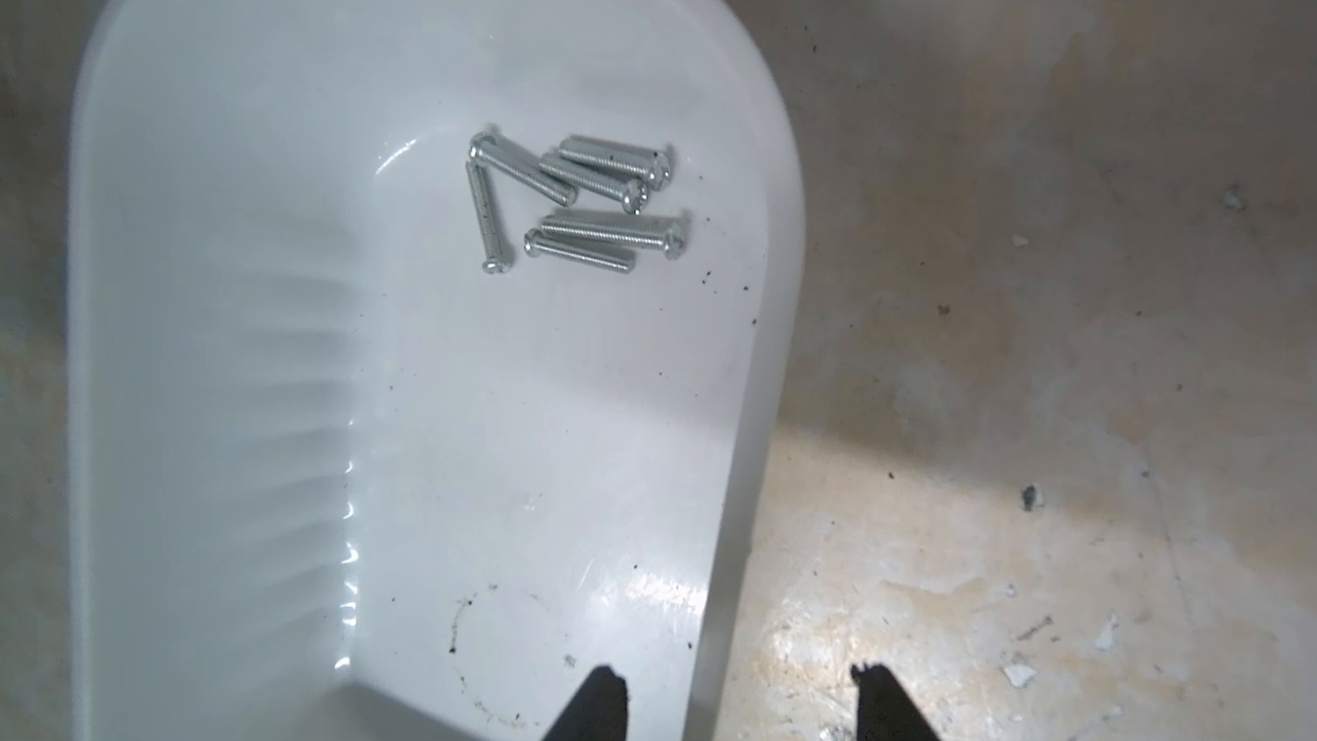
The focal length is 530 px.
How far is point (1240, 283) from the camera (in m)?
0.125
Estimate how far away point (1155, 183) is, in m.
0.127
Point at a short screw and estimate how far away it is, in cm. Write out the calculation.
Location: (624, 189)
Edge pixels: (546, 154), (645, 202)
Size in the image = sqrt((645 - 546)**2 + (202 - 154)**2) = 110 px
Real size ~ 3.3 cm
Depth = focal length * real size / size in the image = 530 * 3.3 / 110 = 15.9 cm
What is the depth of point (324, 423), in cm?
17.7
